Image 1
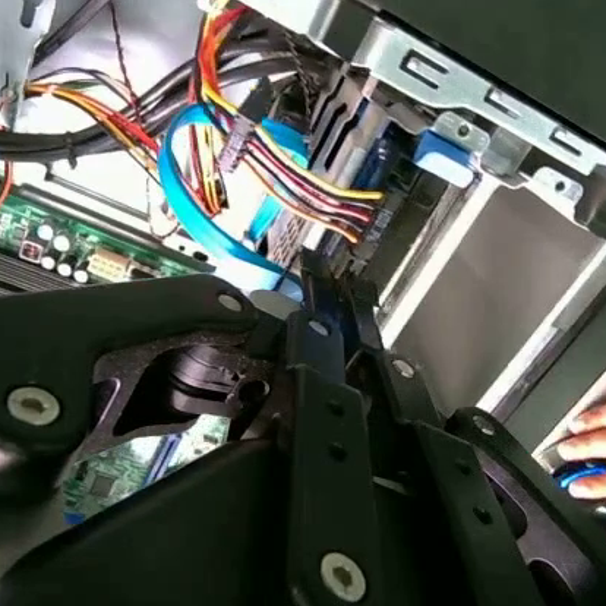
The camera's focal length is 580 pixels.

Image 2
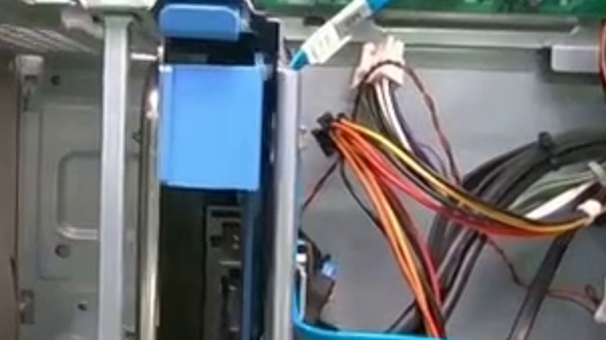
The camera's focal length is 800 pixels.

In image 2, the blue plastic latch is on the left.
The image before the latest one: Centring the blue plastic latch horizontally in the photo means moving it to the left.
